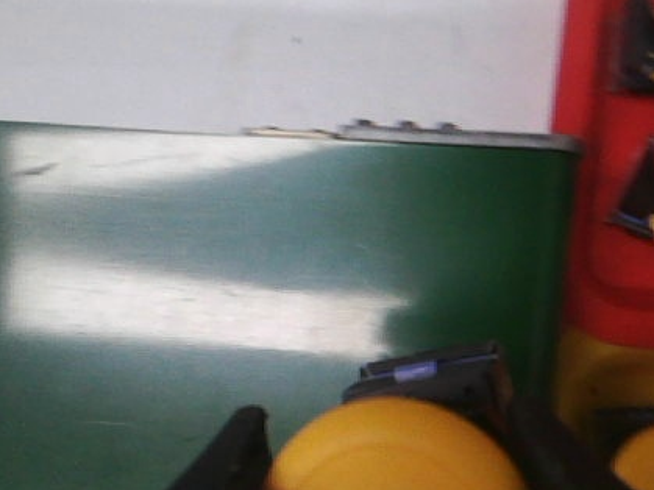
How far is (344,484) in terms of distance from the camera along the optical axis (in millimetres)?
90

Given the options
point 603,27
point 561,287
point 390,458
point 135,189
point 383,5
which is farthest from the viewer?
point 383,5

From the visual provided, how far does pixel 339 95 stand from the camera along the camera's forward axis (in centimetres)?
32.7

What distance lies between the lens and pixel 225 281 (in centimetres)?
25.1

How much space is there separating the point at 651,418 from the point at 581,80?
123mm

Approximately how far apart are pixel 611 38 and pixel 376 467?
0.257 m

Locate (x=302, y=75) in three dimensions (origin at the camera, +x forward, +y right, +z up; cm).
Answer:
(33.1, -1.0, 7.2)

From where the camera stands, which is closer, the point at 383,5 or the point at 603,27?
the point at 603,27

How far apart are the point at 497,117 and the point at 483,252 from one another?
0.314 feet

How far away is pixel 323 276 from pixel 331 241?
0.012m

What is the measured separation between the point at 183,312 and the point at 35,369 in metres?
0.051

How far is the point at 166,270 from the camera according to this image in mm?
254

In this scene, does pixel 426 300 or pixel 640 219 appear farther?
pixel 640 219

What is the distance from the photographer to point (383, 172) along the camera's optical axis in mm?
247

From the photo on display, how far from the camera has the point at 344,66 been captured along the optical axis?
32.8 centimetres

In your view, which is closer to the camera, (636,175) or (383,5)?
(636,175)

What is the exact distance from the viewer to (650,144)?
0.877 ft

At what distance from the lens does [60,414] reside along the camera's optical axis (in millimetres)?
254

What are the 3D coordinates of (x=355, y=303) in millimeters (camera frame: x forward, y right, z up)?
(244, 9, -19)

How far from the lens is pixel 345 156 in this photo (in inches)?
9.84

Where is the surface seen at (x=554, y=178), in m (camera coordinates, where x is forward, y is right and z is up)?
(0.240, 0.072, 0.021)

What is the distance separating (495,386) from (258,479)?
3.8 centimetres

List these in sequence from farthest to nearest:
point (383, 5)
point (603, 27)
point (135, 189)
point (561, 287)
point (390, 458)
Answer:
point (383, 5) > point (603, 27) > point (135, 189) > point (561, 287) > point (390, 458)
